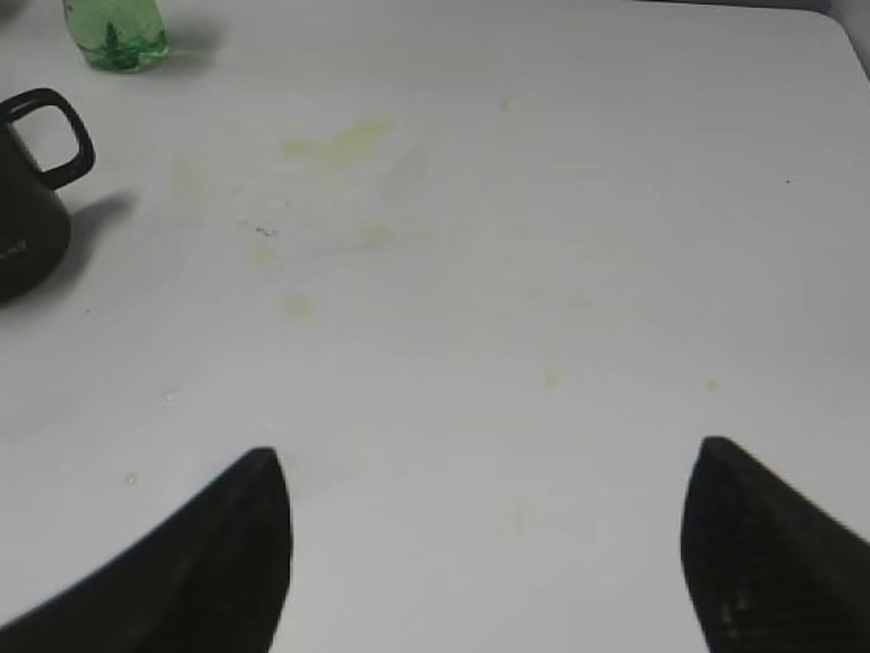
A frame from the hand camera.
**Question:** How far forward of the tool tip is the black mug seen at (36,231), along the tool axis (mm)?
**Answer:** Approx. 287mm.

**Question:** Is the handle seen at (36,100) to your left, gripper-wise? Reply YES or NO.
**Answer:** YES.

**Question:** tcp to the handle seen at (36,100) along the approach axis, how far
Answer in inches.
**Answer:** 12.2in ahead.

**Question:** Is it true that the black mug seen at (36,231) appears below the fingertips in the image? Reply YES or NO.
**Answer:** NO.

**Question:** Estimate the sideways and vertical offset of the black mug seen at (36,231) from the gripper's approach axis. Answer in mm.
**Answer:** Go 227mm left and 37mm down.

